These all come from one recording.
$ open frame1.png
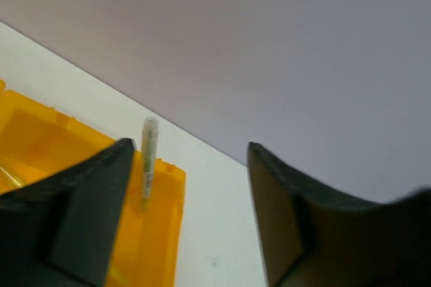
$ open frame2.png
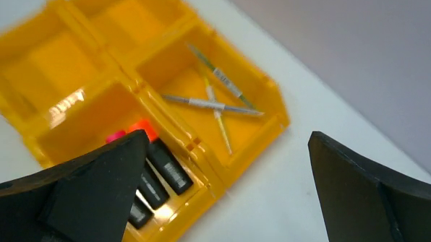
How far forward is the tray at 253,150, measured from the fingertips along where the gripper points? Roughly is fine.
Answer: 92 millimeters
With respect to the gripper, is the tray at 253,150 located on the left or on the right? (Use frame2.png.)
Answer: Right
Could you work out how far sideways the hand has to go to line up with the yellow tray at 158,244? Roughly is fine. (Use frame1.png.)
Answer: Left: 30 millimeters
